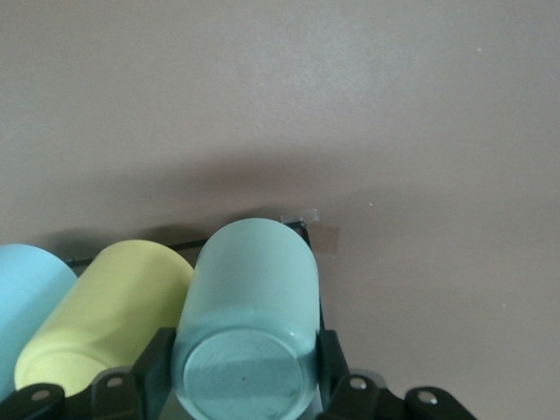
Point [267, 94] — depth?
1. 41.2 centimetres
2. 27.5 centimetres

2

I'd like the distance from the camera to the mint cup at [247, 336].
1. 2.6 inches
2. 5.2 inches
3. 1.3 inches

2

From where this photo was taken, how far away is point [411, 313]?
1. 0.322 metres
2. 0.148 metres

1

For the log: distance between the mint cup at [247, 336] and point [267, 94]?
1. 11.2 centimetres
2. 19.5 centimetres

2

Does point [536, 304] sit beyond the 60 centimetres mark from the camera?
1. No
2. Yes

1

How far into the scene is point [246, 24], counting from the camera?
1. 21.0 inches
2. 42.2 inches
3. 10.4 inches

3

